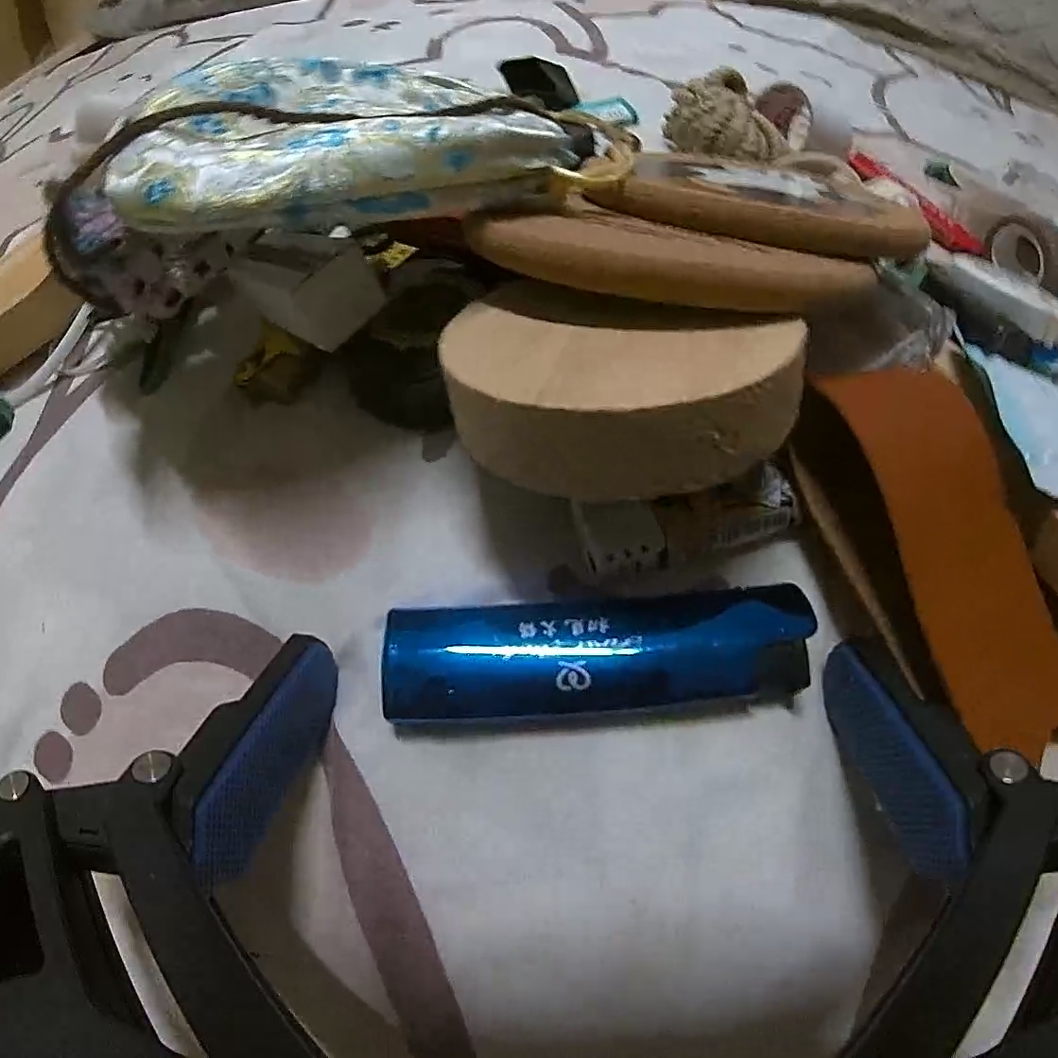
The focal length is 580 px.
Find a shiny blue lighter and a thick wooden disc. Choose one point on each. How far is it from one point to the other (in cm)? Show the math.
Shiny blue lighter: at (598, 661), depth ~ 9.6 cm
Thick wooden disc: at (621, 387), depth ~ 8.1 cm
Offset across the image ~ 4.4 cm
Depth offset = 9.6 - 8.1 = 1.5 cm
Distance = sqrt(offset across the image**2 + depth offset**2) = sqrt(4.4**2 + 1.5**2) = 4.6 cm
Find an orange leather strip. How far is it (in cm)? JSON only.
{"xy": [942, 528], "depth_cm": 9.2}
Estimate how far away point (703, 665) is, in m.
0.097
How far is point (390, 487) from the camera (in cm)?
12.3
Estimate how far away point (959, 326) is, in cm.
14.4
